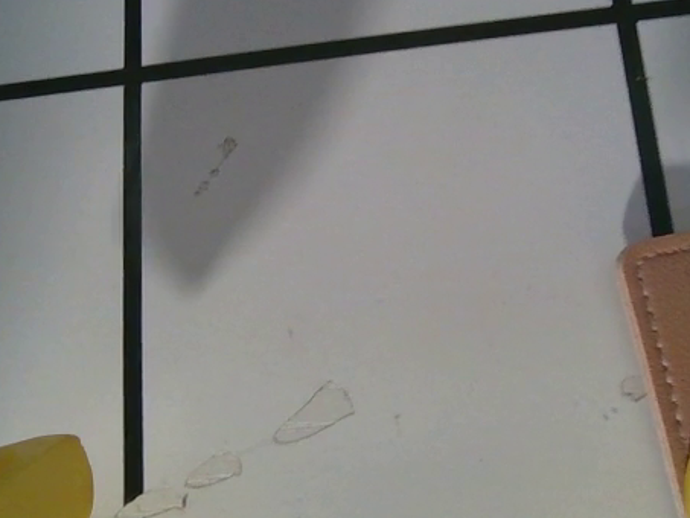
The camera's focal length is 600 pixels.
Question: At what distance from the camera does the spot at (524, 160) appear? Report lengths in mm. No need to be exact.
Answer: 111

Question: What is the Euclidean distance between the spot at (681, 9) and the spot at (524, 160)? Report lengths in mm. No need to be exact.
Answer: 43

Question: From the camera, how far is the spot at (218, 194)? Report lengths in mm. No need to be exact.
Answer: 119

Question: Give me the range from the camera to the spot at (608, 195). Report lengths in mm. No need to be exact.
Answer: 107

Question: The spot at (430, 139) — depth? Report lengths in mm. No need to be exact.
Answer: 114

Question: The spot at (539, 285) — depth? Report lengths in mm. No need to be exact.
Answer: 107

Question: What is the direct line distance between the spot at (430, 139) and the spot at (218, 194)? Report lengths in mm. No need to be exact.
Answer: 43

